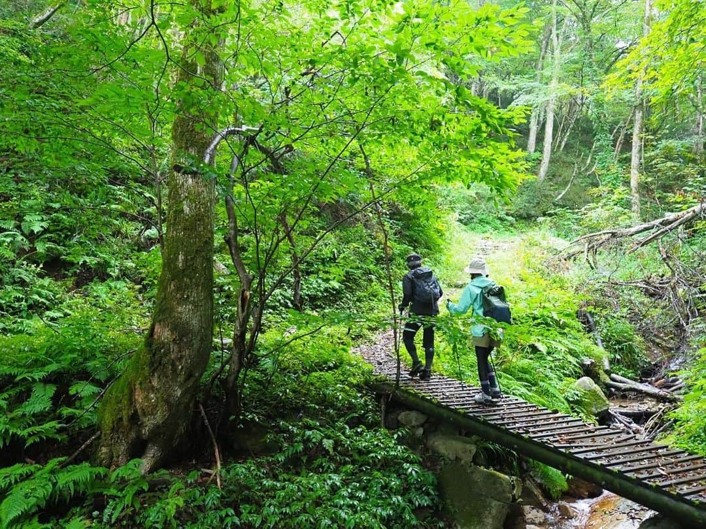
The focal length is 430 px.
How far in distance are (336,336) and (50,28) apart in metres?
7.98

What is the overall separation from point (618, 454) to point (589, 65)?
23.5m

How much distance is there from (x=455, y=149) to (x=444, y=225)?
38.6ft

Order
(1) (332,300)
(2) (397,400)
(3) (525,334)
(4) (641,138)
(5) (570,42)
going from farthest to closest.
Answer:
(5) (570,42) → (4) (641,138) → (1) (332,300) → (2) (397,400) → (3) (525,334)

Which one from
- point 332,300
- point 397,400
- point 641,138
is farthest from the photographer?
point 641,138

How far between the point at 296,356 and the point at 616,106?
88.9ft

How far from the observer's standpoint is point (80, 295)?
327 inches

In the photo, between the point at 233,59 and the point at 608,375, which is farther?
the point at 608,375

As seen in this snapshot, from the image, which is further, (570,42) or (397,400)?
(570,42)

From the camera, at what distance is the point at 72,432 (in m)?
4.95

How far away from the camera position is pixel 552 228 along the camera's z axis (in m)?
21.5

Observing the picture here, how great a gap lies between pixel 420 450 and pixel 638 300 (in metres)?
7.81

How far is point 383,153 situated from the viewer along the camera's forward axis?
575 cm

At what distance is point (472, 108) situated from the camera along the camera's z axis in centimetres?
397

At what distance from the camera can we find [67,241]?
29.8 feet

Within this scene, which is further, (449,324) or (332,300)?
(332,300)

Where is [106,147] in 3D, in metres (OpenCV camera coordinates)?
(-2.97, -1.41, 5.18)

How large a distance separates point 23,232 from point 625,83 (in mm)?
12946

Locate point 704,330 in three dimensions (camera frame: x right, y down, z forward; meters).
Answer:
(6.82, 1.28, 8.35)

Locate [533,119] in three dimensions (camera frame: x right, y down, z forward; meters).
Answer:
(11.11, -8.93, 26.53)

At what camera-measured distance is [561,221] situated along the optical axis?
2092cm

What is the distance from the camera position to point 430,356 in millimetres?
6684

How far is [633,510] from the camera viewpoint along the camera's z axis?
17.0ft
